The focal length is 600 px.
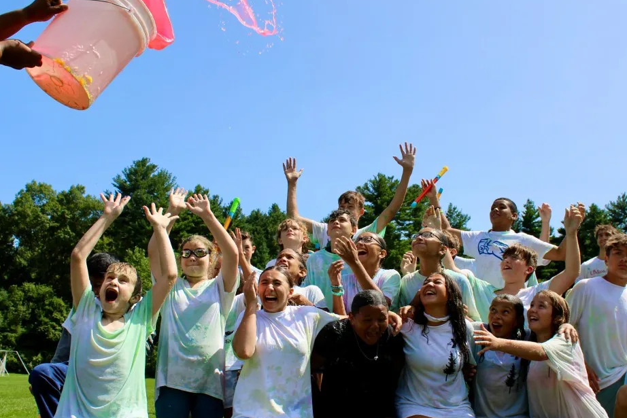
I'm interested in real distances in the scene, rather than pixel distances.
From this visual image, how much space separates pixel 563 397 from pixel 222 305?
319cm

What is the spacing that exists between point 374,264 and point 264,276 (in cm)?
142

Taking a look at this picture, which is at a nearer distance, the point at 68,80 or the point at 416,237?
the point at 68,80

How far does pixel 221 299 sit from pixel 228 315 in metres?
0.58

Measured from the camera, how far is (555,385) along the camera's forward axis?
526cm

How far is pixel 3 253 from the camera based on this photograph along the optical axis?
5867cm

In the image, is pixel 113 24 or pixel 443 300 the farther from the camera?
pixel 443 300

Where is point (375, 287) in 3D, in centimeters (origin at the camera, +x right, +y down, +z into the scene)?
(60, 76, 573)

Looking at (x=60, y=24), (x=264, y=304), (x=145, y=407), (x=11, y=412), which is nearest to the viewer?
(x=60, y=24)

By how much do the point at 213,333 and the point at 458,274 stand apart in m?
2.57

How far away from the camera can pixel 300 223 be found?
7584 millimetres

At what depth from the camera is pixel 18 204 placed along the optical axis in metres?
58.4

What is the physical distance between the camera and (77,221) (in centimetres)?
5798

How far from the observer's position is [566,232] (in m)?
6.63

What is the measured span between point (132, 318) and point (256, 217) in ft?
206

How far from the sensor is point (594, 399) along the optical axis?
5.24m

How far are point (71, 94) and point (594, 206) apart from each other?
4943 centimetres

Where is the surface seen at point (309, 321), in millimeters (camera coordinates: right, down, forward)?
(-40, 1033, 5476)

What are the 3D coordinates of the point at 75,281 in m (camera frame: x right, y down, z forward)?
(-1.86, 0.57, 4.73)

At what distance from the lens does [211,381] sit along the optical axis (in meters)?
5.51

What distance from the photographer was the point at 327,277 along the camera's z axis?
735cm

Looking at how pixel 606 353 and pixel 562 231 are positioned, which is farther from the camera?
pixel 562 231

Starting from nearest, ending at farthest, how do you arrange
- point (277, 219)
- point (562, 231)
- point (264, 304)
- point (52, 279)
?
point (264, 304) < point (562, 231) < point (52, 279) < point (277, 219)
